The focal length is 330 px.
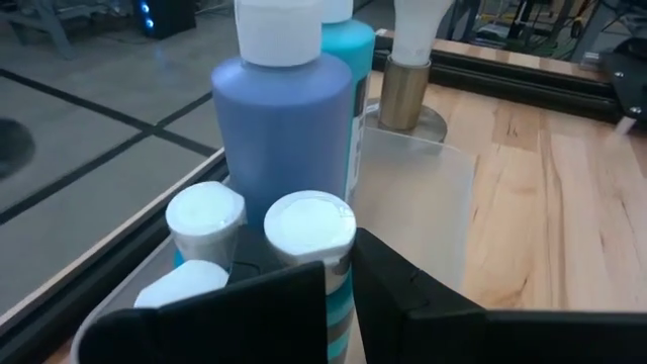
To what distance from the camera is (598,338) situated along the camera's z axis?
0.035 meters

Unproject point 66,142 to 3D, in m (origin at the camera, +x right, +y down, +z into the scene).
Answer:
(-1.375, -0.227, 1.716)

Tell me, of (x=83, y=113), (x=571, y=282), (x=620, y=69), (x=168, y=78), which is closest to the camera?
(x=571, y=282)

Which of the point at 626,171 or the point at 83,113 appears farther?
the point at 83,113

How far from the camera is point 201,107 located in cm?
201.8

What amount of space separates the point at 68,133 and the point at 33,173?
1.098ft

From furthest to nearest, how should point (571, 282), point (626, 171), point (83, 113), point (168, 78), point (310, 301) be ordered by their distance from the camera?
point (168, 78) > point (83, 113) > point (626, 171) > point (571, 282) > point (310, 301)

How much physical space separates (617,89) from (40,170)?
2.062 m

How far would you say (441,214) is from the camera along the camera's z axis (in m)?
0.251

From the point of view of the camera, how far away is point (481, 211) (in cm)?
25.5

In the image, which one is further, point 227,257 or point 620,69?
point 620,69

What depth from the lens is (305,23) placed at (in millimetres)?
96

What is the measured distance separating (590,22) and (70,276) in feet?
5.812

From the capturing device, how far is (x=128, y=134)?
5.841 ft

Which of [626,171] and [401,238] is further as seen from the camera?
[626,171]

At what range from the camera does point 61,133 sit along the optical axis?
1770mm

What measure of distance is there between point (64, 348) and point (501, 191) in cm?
31.5

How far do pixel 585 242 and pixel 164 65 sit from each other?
9.251 ft

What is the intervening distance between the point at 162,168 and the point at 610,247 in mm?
1683

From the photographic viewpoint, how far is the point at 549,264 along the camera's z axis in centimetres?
21.9

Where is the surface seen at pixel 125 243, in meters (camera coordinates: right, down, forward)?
(-0.127, 0.037, 0.206)

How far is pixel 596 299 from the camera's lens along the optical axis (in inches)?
7.90

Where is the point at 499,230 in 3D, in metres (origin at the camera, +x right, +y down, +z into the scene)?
(0.129, 0.033, 0.242)
